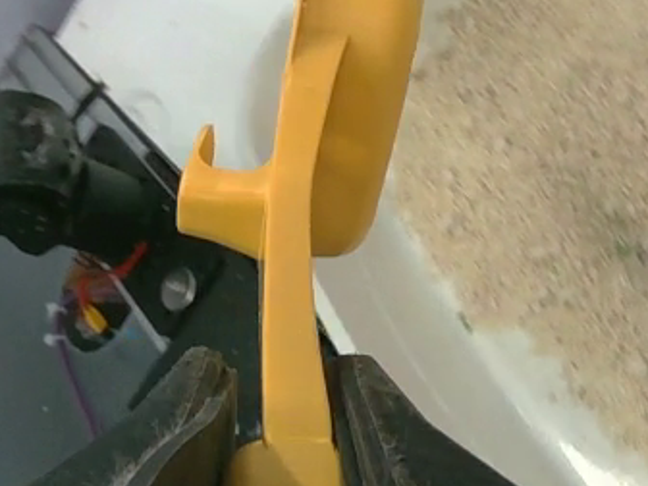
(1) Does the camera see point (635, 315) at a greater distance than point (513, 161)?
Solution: No
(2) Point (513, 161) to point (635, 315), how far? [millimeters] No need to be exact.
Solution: Approx. 101 mm
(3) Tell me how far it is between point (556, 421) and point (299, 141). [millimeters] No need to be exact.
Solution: Approx. 254 mm
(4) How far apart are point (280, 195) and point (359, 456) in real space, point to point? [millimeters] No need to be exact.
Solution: Approx. 74 mm
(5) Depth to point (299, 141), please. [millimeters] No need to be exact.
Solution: Approx. 175 mm
